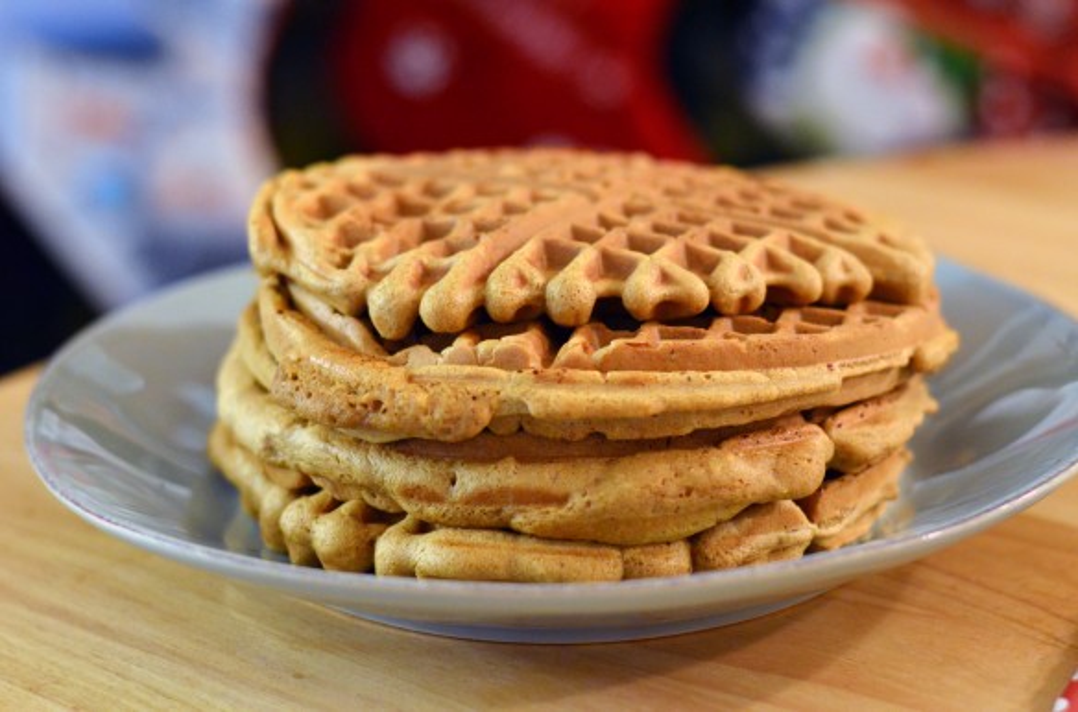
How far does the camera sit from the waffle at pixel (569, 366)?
43.5 cm.
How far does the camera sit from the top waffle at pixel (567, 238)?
49.1 cm.
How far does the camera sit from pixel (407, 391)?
43.0 cm.
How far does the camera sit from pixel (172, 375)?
57.0 cm.
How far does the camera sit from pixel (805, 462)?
44.3 cm.
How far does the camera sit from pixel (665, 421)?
43.0 cm.
